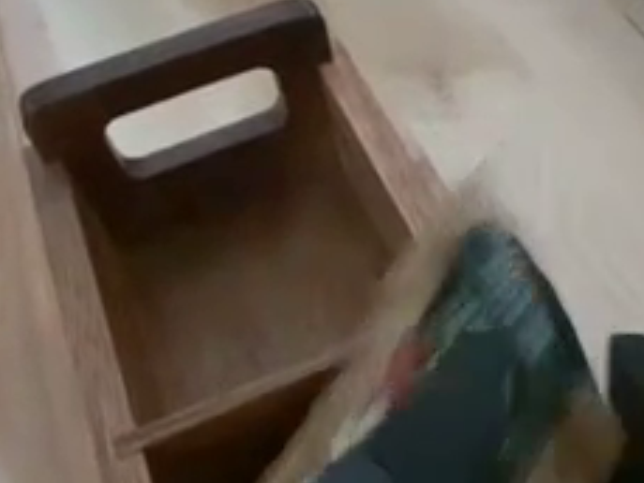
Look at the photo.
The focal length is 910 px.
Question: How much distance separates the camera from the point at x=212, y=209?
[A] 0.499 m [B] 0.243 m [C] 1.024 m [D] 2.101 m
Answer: [B] 0.243 m

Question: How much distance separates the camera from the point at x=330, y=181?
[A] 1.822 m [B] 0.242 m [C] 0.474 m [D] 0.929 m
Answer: [B] 0.242 m

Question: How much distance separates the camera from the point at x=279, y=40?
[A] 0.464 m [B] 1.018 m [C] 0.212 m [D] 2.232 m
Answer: [C] 0.212 m

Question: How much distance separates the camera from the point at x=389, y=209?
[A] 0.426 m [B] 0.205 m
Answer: [B] 0.205 m

